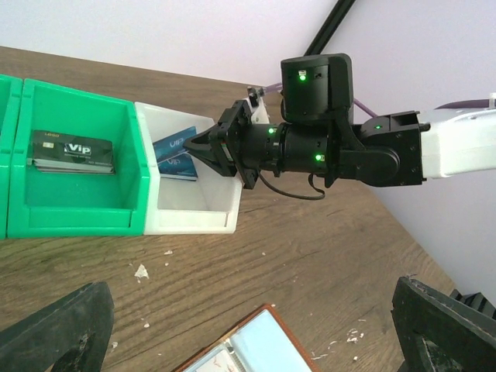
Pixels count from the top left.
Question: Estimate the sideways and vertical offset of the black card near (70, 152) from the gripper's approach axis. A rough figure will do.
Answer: 0.23 m to the left / 0.05 m down.

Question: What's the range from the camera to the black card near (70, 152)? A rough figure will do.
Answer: Approximately 0.38 m.

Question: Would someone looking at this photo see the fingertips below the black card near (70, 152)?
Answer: Yes.

